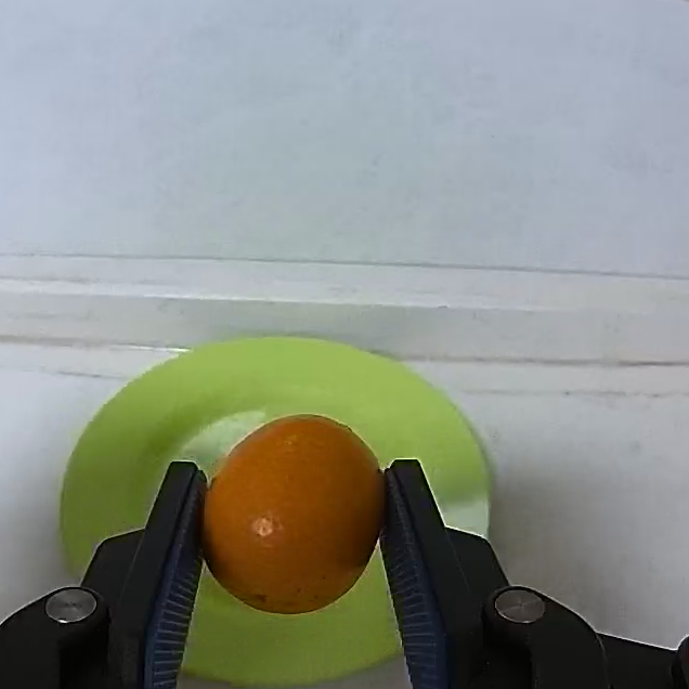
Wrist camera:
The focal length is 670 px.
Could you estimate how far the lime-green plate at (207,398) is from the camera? 38.9 cm.
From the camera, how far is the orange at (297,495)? 10.3 cm.
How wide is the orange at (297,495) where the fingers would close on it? 2.9 cm.
